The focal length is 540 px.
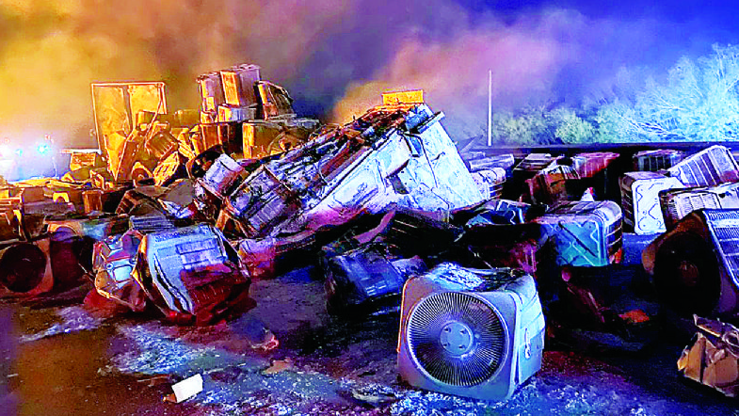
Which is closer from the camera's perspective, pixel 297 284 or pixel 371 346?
pixel 371 346

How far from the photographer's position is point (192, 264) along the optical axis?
4472 mm

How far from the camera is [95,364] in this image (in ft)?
12.3

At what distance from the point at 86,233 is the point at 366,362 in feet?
13.0

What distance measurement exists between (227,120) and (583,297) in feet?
30.1

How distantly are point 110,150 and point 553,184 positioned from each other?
12166mm

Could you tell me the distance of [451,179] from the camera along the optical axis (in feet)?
21.9

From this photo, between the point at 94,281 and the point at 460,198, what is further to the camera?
the point at 460,198

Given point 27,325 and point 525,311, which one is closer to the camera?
point 525,311

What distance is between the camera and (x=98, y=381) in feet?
11.5

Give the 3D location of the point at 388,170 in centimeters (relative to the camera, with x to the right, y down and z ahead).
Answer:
(21, -43, 619)

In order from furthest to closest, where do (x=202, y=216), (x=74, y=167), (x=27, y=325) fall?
1. (x=74, y=167)
2. (x=202, y=216)
3. (x=27, y=325)

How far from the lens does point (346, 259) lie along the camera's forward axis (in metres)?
4.43

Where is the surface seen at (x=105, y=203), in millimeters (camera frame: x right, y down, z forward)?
(-4179, -67, 8336)

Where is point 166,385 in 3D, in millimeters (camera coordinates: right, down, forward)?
(-1304, 1136, 3403)

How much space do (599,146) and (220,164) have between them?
23.3 feet

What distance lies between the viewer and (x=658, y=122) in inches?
963

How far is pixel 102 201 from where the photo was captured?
8379 millimetres

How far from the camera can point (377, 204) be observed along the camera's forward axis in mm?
6187

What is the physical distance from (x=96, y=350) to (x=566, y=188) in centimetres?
608

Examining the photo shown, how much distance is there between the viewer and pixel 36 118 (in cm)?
2507

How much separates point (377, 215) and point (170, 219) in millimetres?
2416

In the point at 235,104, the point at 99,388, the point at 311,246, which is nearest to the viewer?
the point at 99,388
